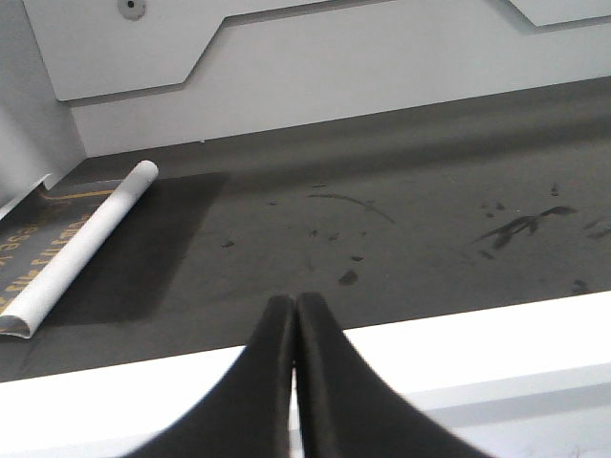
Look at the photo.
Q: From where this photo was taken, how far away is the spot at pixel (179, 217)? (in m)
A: The camera is 0.656 metres from the spot at pixel (179, 217).
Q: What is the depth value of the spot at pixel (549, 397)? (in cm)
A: Close to 33.4 centimetres.
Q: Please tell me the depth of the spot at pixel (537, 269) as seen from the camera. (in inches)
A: It's 17.2 inches away.
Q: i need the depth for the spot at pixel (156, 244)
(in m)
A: The spot at pixel (156, 244) sits about 0.588 metres away.
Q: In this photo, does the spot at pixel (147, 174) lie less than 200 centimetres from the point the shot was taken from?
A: yes
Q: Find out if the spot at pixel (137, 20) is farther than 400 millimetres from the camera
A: yes
